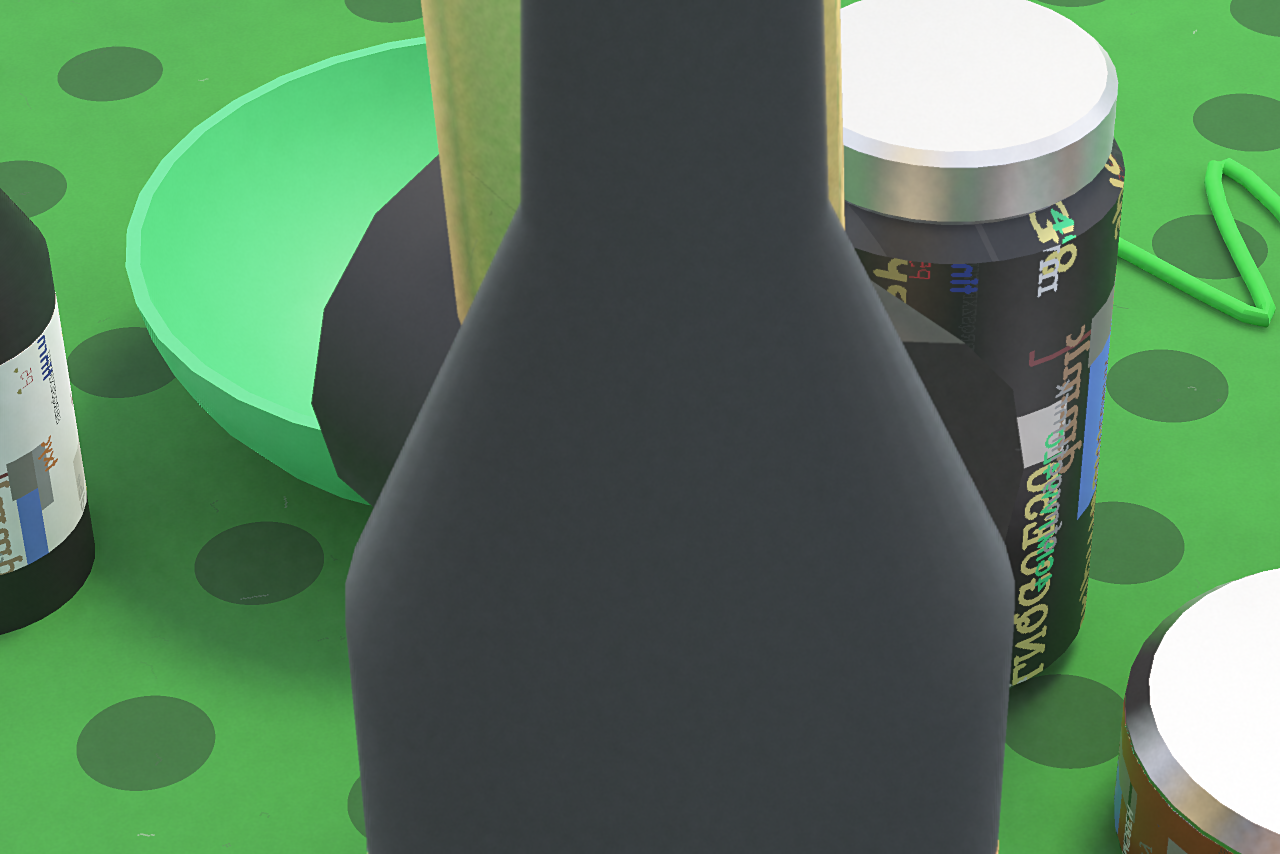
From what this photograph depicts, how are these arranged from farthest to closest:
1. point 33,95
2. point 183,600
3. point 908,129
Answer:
point 33,95, point 183,600, point 908,129

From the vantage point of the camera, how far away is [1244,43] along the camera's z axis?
812mm

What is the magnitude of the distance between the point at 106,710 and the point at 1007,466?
22.0 centimetres

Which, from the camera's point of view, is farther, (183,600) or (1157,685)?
(183,600)

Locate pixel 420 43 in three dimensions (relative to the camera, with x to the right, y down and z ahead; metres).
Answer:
(-0.050, -0.087, 0.726)

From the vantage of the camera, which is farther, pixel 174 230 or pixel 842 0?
pixel 842 0

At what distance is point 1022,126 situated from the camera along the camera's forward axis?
54.6 centimetres

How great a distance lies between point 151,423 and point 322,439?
0.091 m

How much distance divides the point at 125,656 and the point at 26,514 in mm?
34

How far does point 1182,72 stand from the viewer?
80.2 centimetres

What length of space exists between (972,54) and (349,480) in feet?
0.469

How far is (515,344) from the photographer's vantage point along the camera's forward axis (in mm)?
329

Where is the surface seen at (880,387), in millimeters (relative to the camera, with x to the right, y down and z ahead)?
(25, -4, 334)

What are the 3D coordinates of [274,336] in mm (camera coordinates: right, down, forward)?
(-80, -20, 699)

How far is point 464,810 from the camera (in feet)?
1.126

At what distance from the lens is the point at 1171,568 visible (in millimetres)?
650

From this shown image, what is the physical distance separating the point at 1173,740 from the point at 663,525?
25.5 centimetres

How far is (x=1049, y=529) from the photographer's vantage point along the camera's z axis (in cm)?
59.5

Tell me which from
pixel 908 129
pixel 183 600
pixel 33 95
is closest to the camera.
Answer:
pixel 908 129

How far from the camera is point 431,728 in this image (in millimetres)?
341

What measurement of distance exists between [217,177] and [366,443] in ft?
0.759

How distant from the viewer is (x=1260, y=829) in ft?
1.779
